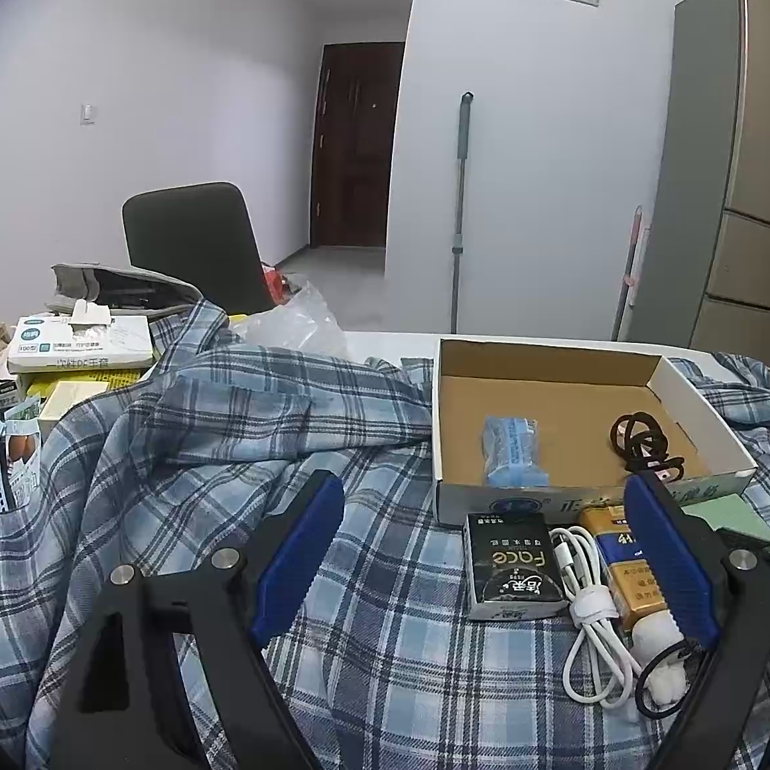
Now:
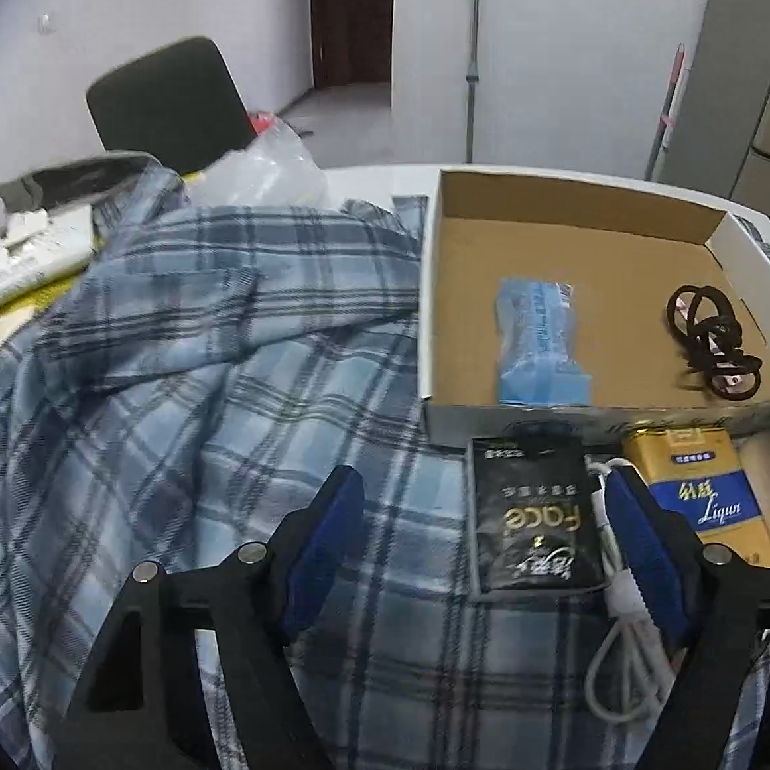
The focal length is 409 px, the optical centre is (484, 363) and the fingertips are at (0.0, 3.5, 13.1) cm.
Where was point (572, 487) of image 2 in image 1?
[538, 541]
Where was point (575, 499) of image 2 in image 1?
[540, 548]
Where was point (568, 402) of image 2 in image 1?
[534, 485]
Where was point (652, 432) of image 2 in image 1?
[597, 508]
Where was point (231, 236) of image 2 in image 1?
[288, 370]
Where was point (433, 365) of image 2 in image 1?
[442, 464]
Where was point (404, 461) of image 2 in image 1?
[420, 534]
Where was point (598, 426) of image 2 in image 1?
[555, 503]
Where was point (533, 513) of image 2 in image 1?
[511, 554]
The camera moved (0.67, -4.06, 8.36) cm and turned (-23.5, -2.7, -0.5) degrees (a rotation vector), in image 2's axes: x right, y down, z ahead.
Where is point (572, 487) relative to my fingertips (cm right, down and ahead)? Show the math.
Match in image 1: (538, 541)
Lens distortion: too large to triangulate
Estimated depth ≈ 15.0 cm
Right of the camera ≈ 3.4 cm
Down from the camera ≈ 4.8 cm
From the fingertips = (right, down, depth) - fingertips = (3.4, 4.8, 15.0) - (0.0, 3.5, 13.1) = (3.4, 1.3, 1.9) cm
Is that point where the fingertips would close? maybe
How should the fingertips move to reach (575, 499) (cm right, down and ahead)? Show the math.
Match in image 1: (540, 548)
Lens distortion: too large to triangulate
Estimated depth ≈ 14.8 cm
Right of the camera ≈ 3.5 cm
Down from the camera ≈ 5.2 cm
From the fingertips = (right, down, depth) - fingertips = (3.5, 5.2, 14.8) - (0.0, 3.5, 13.1) = (3.5, 1.7, 1.7) cm
Is that point where the fingertips would close? no
